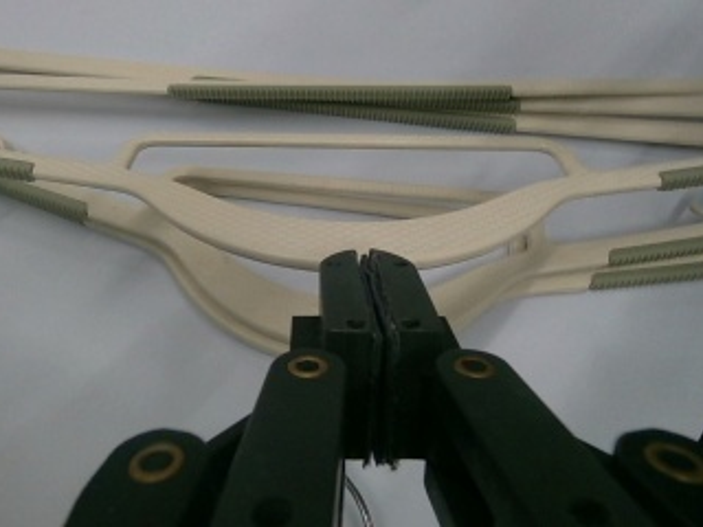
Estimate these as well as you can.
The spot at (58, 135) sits 20 centimetres from the camera.
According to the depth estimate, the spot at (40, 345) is 16 centimetres from the camera.
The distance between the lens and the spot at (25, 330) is 17 centimetres.
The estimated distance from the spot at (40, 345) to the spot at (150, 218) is 6 centimetres.
